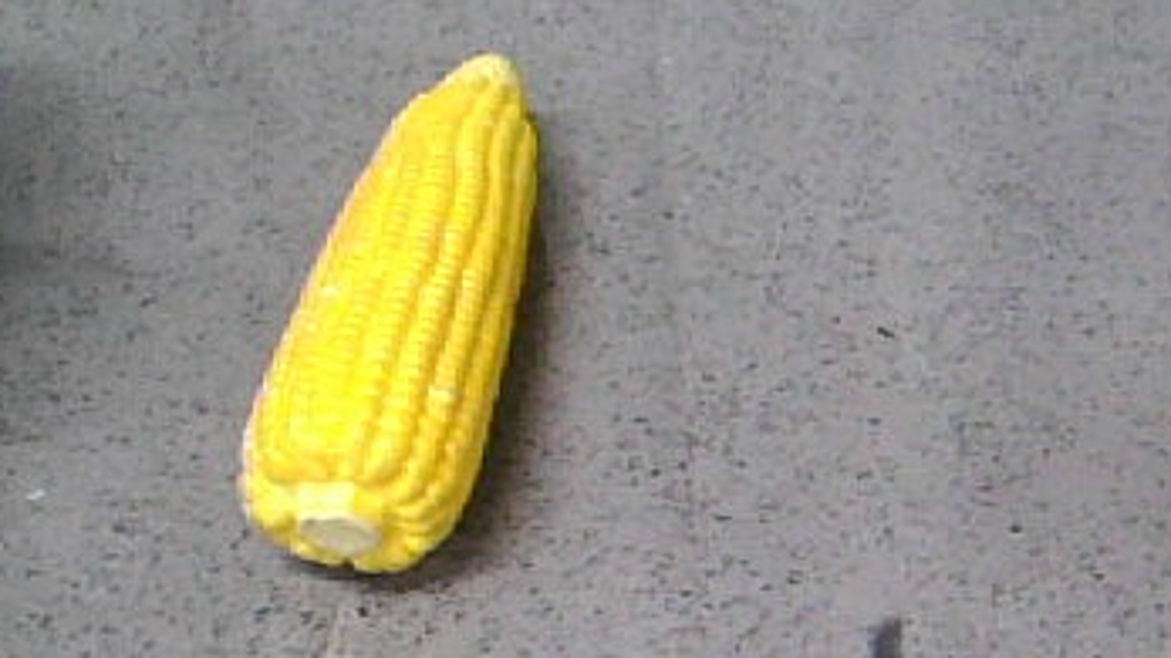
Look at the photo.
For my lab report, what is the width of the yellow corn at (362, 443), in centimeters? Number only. 4.7
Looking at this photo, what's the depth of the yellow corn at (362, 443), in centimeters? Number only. 35.6
